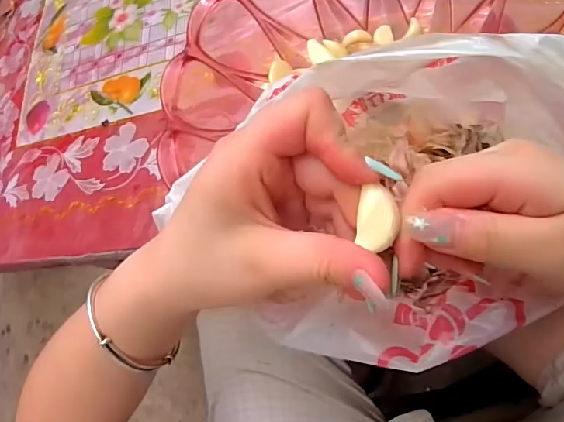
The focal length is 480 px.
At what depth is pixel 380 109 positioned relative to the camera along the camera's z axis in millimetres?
285

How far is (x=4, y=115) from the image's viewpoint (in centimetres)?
46.8

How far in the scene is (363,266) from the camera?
0.507 feet

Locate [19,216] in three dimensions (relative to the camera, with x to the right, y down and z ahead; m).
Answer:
(-0.264, 0.006, 0.428)

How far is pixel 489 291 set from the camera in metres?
0.206

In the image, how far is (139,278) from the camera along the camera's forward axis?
0.669 feet

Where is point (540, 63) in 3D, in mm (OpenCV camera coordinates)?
(103, -60, 166)

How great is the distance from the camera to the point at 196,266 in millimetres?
182

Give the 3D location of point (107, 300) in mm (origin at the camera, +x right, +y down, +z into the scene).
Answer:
(-87, 44, 224)

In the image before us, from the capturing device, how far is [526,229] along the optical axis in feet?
0.481

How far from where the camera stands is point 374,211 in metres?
0.166

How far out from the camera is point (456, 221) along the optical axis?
0.156 m
